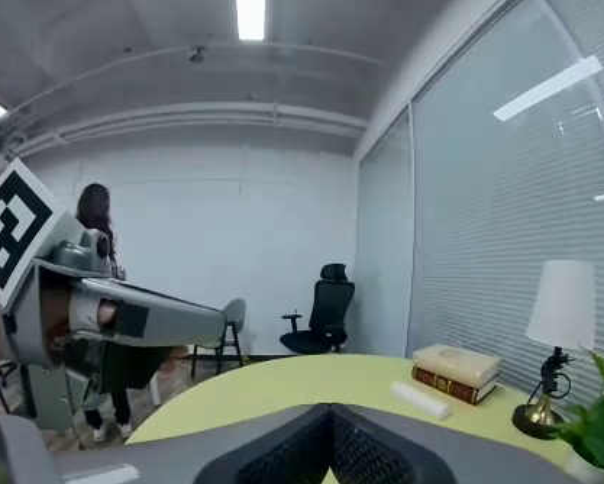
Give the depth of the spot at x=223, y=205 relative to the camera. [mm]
2653 mm
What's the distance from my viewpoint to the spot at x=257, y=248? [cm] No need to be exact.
258 cm
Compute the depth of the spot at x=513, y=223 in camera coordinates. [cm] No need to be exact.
63 cm
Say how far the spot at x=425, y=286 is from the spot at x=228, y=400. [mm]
1162 mm
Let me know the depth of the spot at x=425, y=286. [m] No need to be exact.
1.14 m
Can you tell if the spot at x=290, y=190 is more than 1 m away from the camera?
yes
